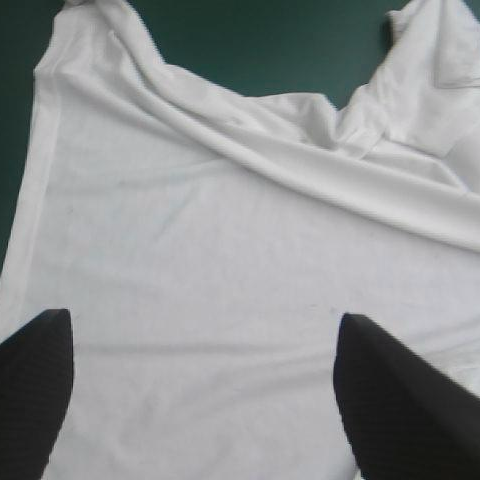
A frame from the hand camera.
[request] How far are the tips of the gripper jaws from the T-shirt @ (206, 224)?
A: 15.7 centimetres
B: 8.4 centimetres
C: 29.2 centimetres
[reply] C
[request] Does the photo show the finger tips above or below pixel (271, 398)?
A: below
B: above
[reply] B
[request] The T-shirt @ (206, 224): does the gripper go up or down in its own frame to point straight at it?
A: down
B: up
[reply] A
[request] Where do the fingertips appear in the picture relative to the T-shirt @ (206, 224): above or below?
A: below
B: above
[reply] A
